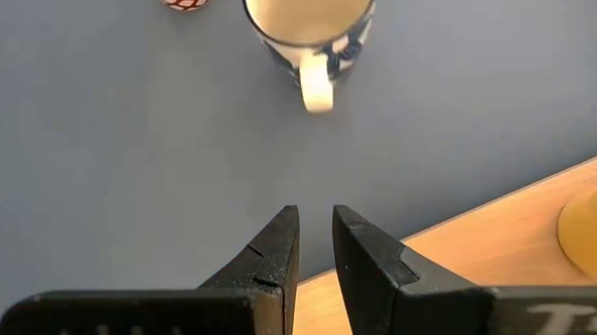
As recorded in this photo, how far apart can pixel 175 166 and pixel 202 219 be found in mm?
59

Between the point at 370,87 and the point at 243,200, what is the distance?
162 mm

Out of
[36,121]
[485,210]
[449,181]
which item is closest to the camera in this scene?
[485,210]

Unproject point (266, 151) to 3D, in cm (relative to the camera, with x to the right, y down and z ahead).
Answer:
(-3.1, -1.5, 31.2)

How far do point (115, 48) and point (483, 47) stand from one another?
37.2 cm

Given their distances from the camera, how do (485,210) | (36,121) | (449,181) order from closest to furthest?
(485,210), (449,181), (36,121)

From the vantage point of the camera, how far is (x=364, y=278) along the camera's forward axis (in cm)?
7.4

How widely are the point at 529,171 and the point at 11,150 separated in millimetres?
502

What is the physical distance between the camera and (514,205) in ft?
0.823

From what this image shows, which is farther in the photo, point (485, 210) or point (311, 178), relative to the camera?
point (311, 178)

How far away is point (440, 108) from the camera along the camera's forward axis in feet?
1.014

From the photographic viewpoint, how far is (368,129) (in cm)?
31.0

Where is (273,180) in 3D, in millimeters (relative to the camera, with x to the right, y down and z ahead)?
(-24, 12, 306)

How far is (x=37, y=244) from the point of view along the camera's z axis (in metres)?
0.310

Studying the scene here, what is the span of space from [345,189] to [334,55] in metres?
0.124

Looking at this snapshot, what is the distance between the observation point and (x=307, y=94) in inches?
8.54

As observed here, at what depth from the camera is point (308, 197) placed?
11.87 inches

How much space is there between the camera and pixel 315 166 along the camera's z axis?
30.6 cm

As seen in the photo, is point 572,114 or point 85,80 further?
point 85,80

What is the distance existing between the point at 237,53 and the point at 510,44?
0.265 m

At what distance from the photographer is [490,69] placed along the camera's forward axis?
31.3cm

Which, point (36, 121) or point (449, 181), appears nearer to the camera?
point (449, 181)

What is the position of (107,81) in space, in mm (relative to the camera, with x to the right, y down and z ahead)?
(-199, -89, 335)
